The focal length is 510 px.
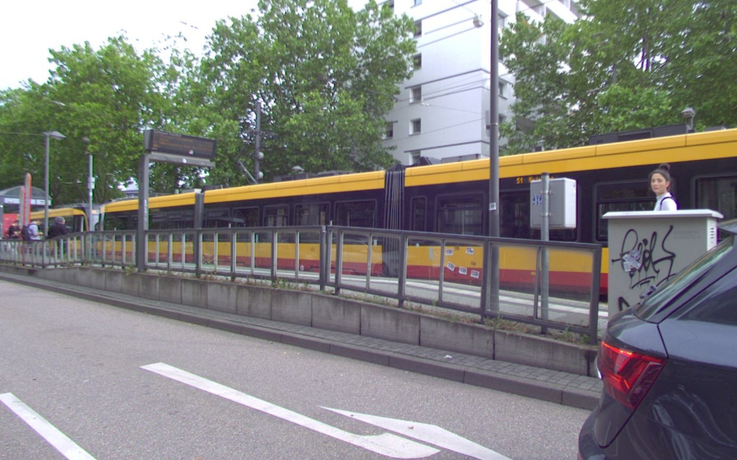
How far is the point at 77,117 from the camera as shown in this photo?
38.6 metres

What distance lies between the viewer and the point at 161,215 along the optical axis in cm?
2430

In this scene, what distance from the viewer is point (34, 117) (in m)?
49.8

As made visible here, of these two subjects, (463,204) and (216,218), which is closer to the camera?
(463,204)

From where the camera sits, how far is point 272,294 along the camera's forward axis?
793 centimetres

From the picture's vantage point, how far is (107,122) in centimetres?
4088

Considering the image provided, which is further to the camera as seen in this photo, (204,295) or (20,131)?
(20,131)

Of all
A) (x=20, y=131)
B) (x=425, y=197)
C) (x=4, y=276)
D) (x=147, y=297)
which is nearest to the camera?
(x=147, y=297)

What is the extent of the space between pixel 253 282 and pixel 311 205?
8064 millimetres

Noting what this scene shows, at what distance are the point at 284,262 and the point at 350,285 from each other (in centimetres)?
990

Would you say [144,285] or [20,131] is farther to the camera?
[20,131]

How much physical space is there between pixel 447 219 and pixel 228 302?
836 cm

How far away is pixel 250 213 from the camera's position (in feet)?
76.0

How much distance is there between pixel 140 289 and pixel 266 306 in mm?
4751

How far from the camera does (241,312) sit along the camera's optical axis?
863cm

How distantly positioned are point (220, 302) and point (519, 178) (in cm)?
709

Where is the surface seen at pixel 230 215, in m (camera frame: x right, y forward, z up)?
(-6.60, 24.70, 0.67)

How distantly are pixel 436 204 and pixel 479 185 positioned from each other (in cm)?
125

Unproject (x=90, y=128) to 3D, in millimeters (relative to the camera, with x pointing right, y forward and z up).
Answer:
(-21552, 40684, 7732)

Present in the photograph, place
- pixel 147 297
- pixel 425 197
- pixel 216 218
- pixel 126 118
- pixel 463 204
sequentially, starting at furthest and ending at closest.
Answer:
pixel 126 118
pixel 216 218
pixel 463 204
pixel 425 197
pixel 147 297

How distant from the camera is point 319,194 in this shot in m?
16.4

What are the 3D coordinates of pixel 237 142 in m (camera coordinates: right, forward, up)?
(-9.84, 39.01, 6.46)

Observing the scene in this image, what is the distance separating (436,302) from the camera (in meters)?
5.87
